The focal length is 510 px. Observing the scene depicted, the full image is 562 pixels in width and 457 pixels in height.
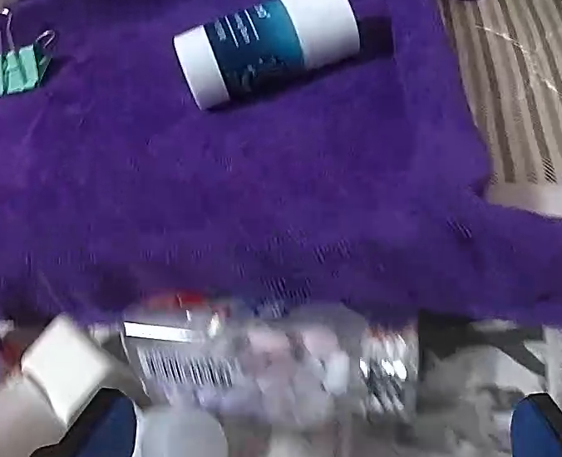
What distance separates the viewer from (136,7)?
287 mm

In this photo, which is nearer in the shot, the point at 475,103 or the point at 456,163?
the point at 456,163

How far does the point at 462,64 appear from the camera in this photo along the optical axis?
8.50 inches

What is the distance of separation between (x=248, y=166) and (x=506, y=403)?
0.129 metres

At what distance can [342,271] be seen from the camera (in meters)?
0.138

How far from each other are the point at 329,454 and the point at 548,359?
7.2 cm

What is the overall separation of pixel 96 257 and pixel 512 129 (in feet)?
0.534

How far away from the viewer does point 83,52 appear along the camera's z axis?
28.7 centimetres

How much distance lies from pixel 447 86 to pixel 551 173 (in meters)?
0.055

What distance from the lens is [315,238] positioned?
135mm

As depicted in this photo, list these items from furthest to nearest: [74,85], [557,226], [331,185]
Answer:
1. [74,85]
2. [331,185]
3. [557,226]

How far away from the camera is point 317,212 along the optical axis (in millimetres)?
180

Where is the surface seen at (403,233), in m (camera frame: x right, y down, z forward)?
(0.032, 0.001, 0.129)

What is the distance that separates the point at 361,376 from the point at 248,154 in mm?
109

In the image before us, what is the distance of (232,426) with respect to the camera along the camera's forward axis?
0.149m

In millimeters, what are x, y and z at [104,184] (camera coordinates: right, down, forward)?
(-78, -20, 215)

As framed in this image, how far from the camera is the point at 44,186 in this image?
8.90 inches

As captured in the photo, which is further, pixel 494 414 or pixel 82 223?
pixel 82 223

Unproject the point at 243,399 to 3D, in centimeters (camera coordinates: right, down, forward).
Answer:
(-1.1, 4.6, 13.3)

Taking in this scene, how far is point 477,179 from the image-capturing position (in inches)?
5.19

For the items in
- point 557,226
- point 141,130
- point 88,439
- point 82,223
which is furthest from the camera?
point 141,130

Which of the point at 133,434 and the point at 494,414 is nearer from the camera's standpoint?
the point at 133,434

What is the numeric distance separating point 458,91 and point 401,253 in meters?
0.064
